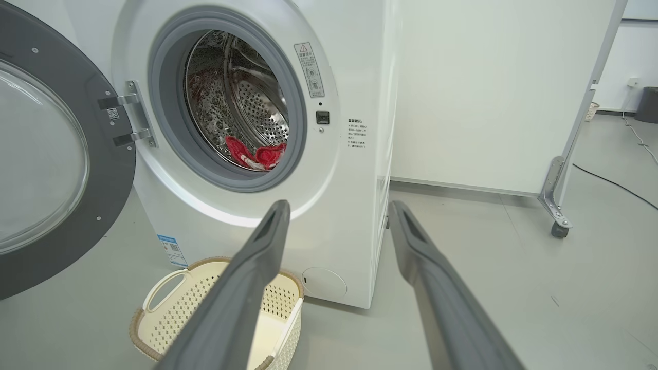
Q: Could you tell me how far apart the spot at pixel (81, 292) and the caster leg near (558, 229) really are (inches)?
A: Around 53.4 inches.
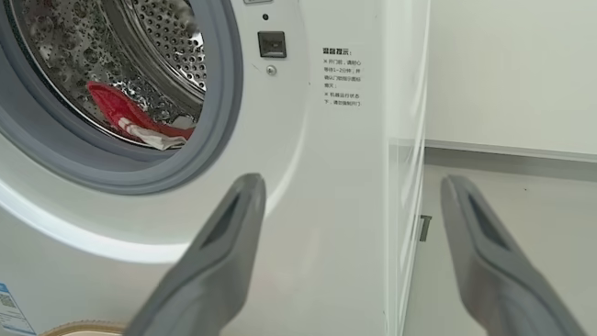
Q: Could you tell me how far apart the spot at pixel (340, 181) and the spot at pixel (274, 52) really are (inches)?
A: Around 4.3 inches.
